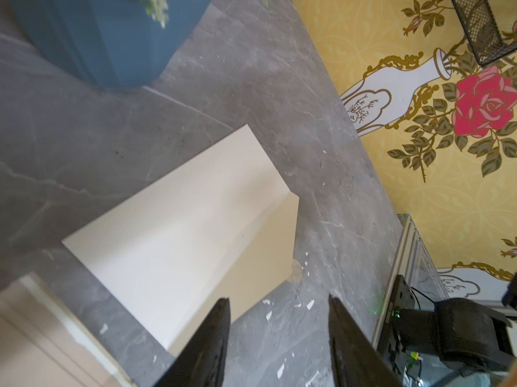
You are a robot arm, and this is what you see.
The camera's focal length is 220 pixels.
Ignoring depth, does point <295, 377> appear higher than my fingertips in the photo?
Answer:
No.
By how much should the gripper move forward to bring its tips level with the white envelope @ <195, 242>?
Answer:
Estimated 10.5 centimetres.
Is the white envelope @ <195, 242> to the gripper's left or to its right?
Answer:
Left.
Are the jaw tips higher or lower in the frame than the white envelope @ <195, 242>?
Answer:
In the frame, the jaw tips appear lower than the white envelope @ <195, 242>.
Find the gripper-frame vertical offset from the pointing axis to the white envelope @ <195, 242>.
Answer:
Move 5.4 centimetres down.
